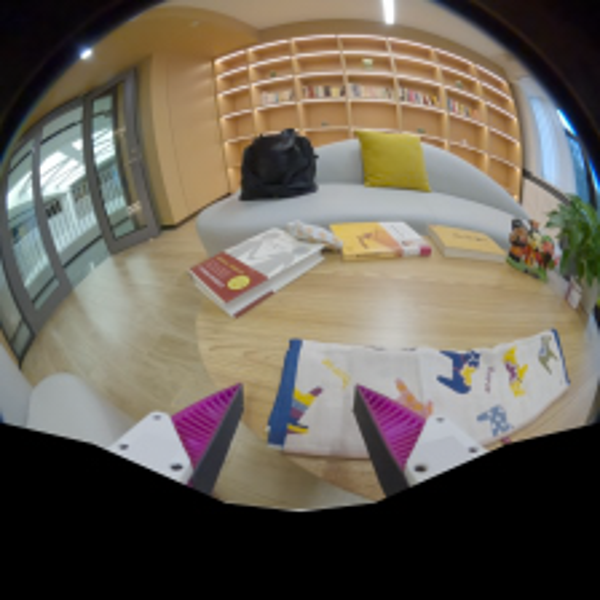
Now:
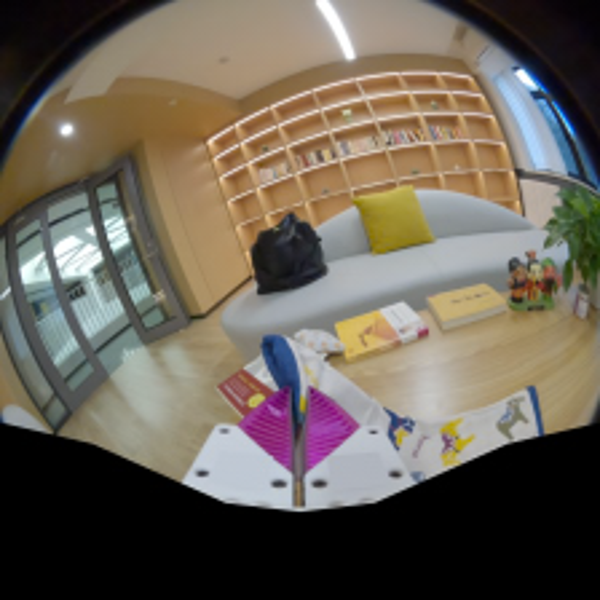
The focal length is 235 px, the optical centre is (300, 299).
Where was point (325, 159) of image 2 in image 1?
[332, 95]
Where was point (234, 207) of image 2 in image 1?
[226, 124]
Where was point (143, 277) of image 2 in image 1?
[121, 189]
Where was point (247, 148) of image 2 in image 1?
[255, 72]
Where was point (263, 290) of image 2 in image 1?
[247, 196]
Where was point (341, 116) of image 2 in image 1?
[360, 63]
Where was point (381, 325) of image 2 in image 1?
[381, 234]
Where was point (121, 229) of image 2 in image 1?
[109, 141]
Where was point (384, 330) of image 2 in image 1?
[385, 239]
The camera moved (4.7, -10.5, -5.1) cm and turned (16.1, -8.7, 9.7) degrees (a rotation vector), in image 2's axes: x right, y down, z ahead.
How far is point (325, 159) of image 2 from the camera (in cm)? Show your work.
Match in image 1: (332, 95)
Lens distortion: too large to triangulate
Depth by eye ≈ 251.6 cm
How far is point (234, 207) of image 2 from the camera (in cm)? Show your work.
Match in image 1: (226, 124)
Lens distortion: too large to triangulate
Depth by eye ≈ 299.3 cm
